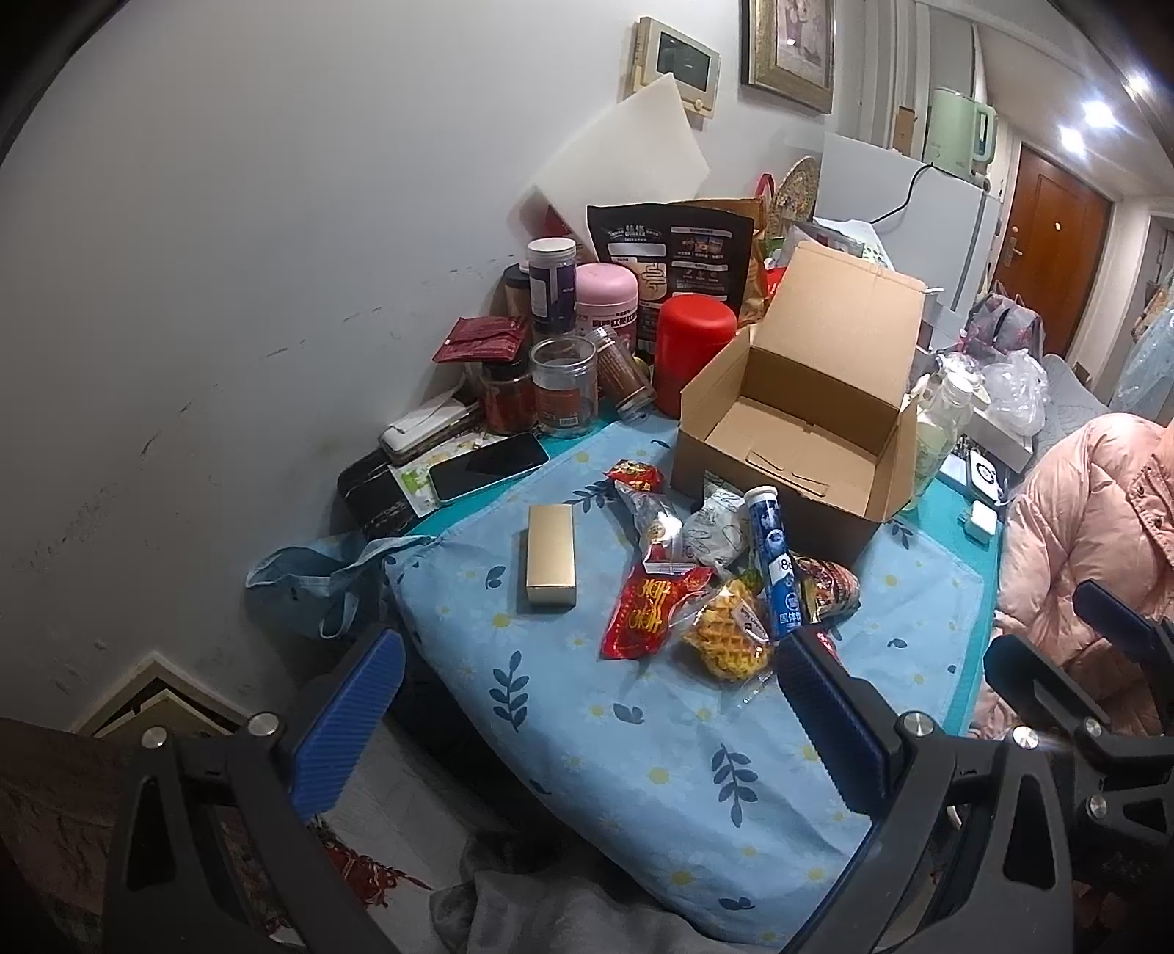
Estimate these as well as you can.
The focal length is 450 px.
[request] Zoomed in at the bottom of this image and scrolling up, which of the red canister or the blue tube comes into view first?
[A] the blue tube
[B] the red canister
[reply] A
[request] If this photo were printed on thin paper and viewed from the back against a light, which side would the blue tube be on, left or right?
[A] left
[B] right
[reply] A
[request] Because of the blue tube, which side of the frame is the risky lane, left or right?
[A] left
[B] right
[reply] B
